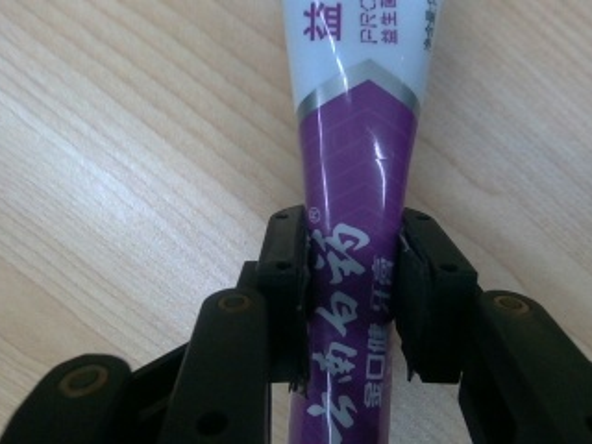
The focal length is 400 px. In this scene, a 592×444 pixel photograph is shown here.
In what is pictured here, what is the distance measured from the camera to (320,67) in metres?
0.081

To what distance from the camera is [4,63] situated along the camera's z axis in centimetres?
12.8

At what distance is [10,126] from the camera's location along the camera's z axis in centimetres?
13.1

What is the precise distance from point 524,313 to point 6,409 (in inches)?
6.61

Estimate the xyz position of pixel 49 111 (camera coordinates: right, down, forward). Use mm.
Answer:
(-79, -35, 130)

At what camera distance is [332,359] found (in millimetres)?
88

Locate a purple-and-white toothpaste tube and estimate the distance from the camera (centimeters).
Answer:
[357, 121], 8.1 centimeters

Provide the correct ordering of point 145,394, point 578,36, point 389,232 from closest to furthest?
point 145,394 < point 389,232 < point 578,36

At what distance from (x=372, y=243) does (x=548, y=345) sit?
37 mm

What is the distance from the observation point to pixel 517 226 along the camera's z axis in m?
0.130

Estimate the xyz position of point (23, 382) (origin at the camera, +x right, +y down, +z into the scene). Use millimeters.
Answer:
(-95, 56, 141)

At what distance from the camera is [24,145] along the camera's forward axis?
131 mm

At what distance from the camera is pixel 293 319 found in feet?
0.254

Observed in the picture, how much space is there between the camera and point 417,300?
0.261 feet

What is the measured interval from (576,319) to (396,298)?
8.5 cm

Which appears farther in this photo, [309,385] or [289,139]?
[289,139]

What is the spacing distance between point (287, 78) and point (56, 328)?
11.4 cm

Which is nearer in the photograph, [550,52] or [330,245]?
[330,245]
